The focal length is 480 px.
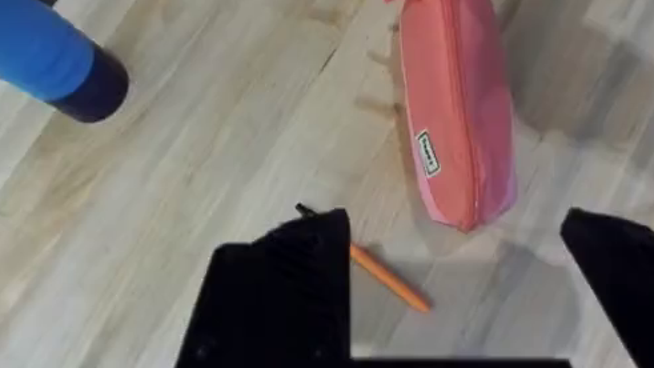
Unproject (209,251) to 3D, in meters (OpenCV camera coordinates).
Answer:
(-0.107, 0.062, 0.449)

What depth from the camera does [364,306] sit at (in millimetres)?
412

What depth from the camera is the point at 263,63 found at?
490mm

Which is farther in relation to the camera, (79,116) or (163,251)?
(79,116)

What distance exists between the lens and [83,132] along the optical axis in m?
0.508

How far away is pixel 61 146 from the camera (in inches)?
20.02

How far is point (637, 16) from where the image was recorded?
431mm

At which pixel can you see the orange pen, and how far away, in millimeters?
(389, 275), 406 millimeters

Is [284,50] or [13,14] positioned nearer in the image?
[13,14]

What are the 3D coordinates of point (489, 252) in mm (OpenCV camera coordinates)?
(138, 58, 404)

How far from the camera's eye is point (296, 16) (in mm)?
496

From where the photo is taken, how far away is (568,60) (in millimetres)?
433

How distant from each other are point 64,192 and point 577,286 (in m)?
0.482

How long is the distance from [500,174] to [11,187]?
0.475m

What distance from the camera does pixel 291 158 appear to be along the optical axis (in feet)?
1.504

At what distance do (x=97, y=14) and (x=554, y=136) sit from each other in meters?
0.490

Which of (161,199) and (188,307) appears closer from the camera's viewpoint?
(188,307)

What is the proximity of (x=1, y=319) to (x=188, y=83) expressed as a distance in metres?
0.285

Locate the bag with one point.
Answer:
[458,90]
